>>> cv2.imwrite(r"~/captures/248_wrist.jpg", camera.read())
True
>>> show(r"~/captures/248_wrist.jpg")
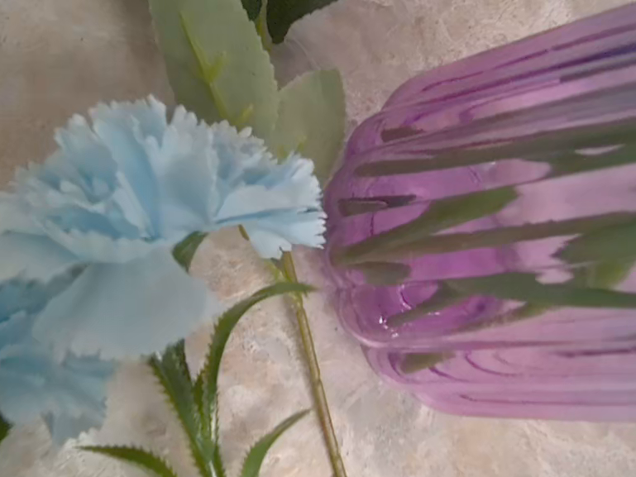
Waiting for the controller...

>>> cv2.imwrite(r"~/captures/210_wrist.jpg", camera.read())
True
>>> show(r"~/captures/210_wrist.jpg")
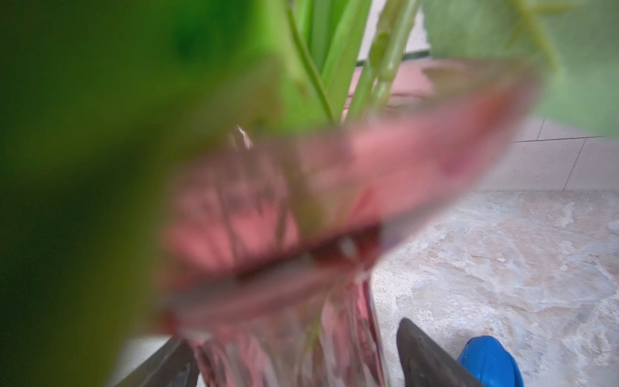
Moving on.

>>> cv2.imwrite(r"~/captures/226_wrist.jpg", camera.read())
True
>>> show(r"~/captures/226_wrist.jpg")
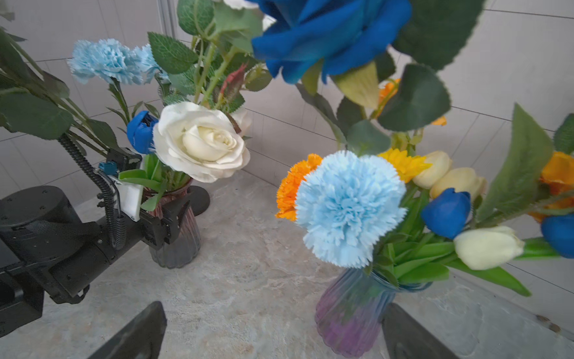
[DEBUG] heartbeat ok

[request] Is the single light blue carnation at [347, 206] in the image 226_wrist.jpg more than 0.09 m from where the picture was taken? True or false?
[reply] True.
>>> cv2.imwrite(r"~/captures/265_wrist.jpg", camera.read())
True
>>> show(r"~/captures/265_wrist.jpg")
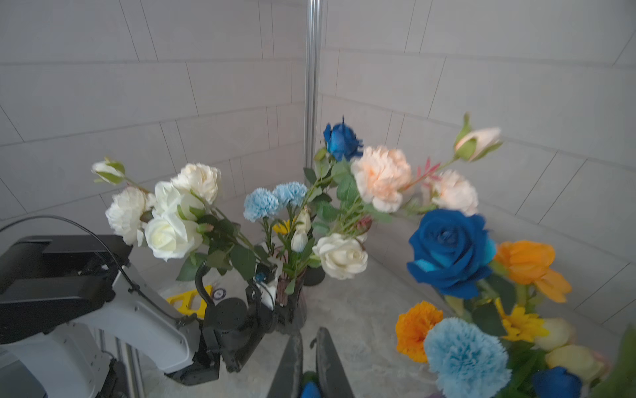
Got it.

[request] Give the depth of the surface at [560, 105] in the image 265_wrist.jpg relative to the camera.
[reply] 0.369 m.
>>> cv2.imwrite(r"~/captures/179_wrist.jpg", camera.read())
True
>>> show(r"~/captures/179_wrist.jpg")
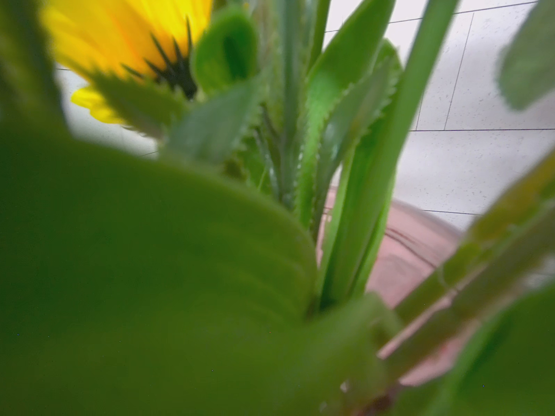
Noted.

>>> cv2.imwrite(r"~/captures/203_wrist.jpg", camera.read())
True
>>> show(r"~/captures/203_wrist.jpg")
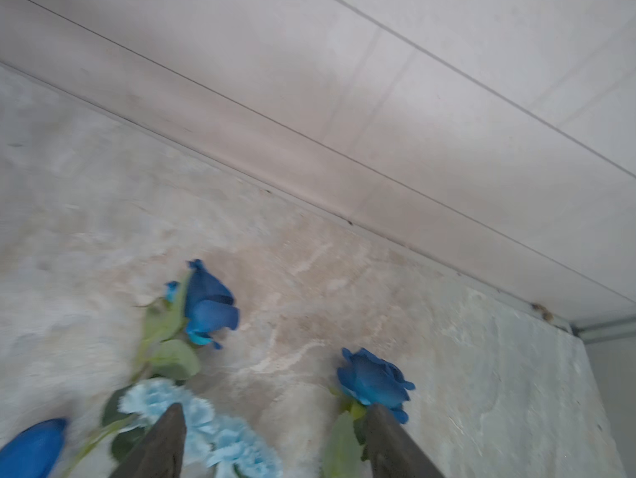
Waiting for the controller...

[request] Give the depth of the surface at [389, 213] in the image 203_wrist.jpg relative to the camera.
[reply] 0.417 m.
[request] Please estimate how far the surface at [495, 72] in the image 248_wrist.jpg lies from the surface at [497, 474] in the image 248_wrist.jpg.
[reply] 0.145 m.
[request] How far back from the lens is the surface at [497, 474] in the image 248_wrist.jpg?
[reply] 0.209 m.
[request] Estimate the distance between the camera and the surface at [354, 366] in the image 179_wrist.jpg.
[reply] 0.076 m.
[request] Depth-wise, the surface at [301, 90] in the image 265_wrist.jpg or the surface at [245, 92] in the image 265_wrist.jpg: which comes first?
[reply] The surface at [245, 92] in the image 265_wrist.jpg.
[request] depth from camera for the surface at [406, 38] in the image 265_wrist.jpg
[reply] 0.508 m.
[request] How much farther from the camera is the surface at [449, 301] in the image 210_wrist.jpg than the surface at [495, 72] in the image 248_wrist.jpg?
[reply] 0.079 m.
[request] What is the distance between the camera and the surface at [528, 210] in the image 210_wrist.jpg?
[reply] 0.296 m.
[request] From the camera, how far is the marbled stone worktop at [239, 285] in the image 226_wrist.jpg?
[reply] 0.446 m.
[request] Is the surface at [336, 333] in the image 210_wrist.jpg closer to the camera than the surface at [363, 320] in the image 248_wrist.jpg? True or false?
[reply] True.
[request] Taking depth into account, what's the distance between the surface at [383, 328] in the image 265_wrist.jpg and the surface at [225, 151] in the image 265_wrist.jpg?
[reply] 0.669 m.
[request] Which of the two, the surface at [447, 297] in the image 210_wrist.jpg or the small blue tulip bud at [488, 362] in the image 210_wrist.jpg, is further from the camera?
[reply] The surface at [447, 297] in the image 210_wrist.jpg.
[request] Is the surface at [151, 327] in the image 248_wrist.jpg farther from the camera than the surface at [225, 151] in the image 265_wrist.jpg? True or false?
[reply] False.
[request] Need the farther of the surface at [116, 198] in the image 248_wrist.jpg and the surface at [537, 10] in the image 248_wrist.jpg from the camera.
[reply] The surface at [537, 10] in the image 248_wrist.jpg.
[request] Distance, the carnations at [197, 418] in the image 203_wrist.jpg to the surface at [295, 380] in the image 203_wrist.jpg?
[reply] 0.106 m.
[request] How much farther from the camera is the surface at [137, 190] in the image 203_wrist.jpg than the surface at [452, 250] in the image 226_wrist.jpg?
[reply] 0.077 m.
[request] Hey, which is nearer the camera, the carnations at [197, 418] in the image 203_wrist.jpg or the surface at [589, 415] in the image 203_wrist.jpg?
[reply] The carnations at [197, 418] in the image 203_wrist.jpg.
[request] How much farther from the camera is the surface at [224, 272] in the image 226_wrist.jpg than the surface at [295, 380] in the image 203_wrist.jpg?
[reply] 0.184 m.
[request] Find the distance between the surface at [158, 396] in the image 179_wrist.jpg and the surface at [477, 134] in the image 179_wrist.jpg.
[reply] 0.456 m.
